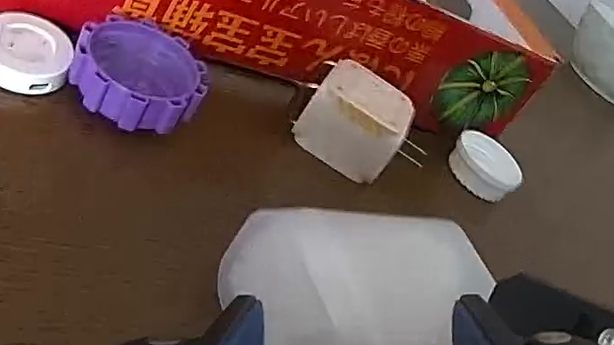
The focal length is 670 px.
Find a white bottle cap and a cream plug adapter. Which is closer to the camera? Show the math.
White bottle cap: pixel (484, 164), depth ~ 34.6 cm
Cream plug adapter: pixel (355, 123), depth ~ 28.5 cm
Depths: 28.5 < 34.6
Closer: cream plug adapter
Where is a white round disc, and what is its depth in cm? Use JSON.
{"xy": [21, 52], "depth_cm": 22.4}
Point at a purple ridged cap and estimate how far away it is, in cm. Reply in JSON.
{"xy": [140, 76], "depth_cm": 24.1}
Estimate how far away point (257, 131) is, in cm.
28.6
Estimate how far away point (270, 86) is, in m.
0.318
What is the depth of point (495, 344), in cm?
11.0
